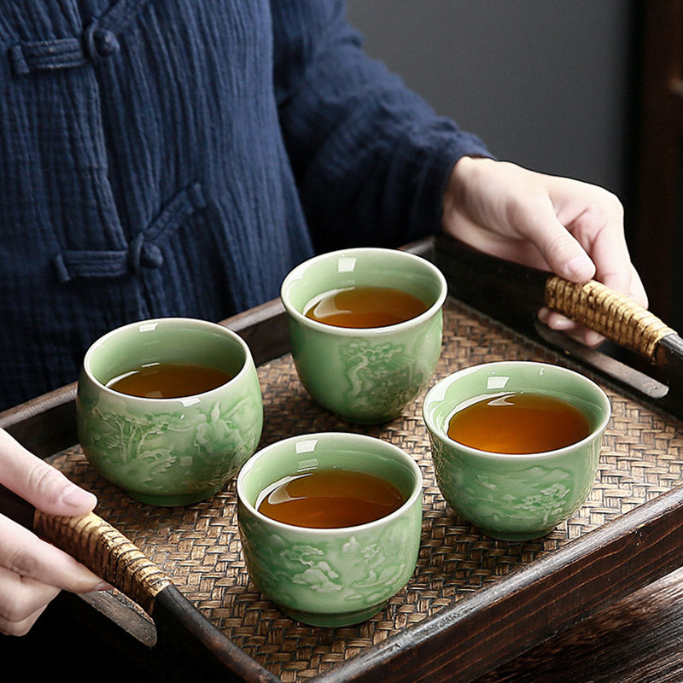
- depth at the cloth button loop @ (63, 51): 809 mm
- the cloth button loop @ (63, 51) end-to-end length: 53 mm
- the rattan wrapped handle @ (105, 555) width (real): 18 mm
